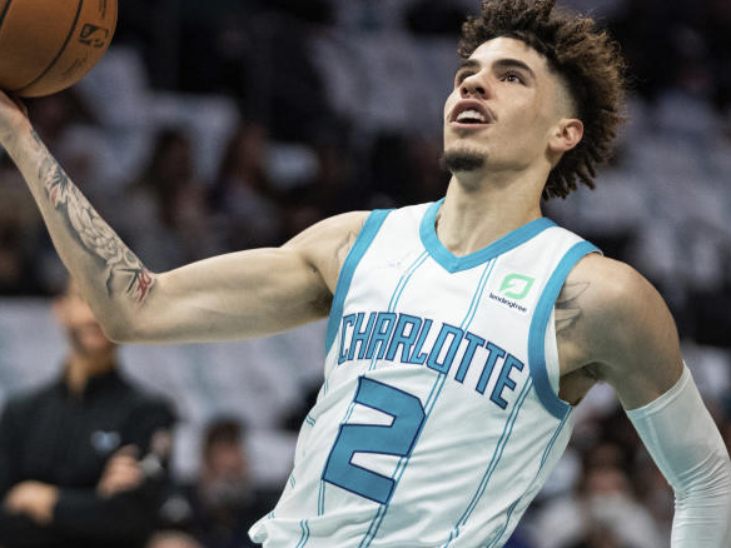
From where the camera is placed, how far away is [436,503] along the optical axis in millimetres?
6720

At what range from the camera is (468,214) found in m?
7.31

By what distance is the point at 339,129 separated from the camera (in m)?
22.8

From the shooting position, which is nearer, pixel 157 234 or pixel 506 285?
pixel 506 285

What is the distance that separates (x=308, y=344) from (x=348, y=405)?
1327 centimetres

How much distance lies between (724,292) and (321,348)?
13.3 ft

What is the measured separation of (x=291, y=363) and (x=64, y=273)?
1.71 metres

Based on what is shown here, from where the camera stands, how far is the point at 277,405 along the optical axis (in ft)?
62.7

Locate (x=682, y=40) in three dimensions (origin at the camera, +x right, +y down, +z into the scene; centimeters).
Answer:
(299, -220, 2904)

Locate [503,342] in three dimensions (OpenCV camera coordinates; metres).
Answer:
(0.31, 0.15, 6.81)

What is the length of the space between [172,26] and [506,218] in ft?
53.4

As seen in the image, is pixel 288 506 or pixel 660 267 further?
pixel 660 267

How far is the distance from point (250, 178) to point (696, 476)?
14.3 m

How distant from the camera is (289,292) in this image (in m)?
7.39

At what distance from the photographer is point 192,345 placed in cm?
1930

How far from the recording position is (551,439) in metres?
6.99

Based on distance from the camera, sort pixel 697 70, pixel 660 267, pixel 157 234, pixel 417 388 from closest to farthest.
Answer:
pixel 417 388 < pixel 157 234 < pixel 660 267 < pixel 697 70

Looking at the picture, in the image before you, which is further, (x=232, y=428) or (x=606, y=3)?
(x=606, y=3)

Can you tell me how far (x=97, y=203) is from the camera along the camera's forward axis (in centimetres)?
1926

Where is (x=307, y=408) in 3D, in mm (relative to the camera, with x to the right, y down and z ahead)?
(-344, 795, 18251)

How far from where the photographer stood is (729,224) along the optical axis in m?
25.6

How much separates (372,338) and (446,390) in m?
0.26

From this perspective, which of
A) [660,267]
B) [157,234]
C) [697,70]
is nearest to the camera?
[157,234]
